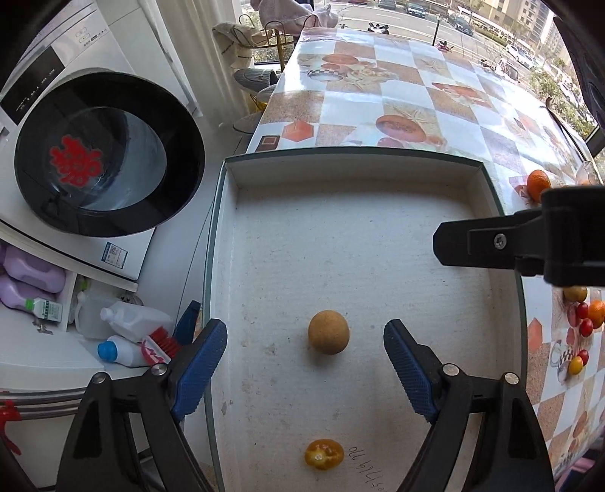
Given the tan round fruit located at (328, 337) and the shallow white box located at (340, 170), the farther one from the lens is the shallow white box.
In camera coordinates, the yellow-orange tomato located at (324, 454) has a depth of 10 cm.
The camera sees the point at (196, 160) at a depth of 41 cm.
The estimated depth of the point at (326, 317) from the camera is 13 cm.
